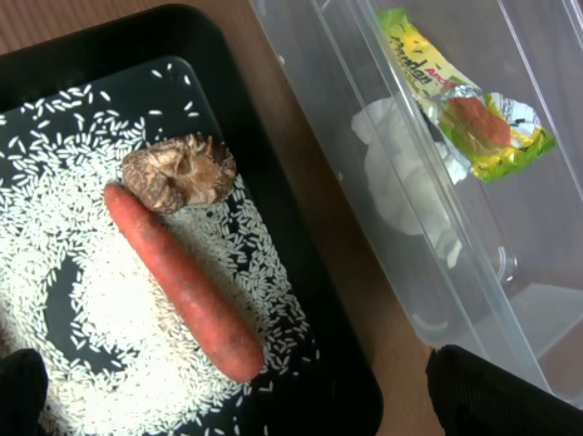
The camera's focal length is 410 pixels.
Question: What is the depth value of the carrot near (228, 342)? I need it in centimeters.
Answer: Approximately 22.4 cm.

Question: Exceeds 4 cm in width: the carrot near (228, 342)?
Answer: Nope.

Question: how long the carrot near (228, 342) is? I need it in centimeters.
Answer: Approximately 13.6 cm.

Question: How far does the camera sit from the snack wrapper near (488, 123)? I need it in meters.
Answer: Approximately 0.230 m.

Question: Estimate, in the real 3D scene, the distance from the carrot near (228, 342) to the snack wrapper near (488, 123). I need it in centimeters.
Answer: Approximately 19.2 cm.

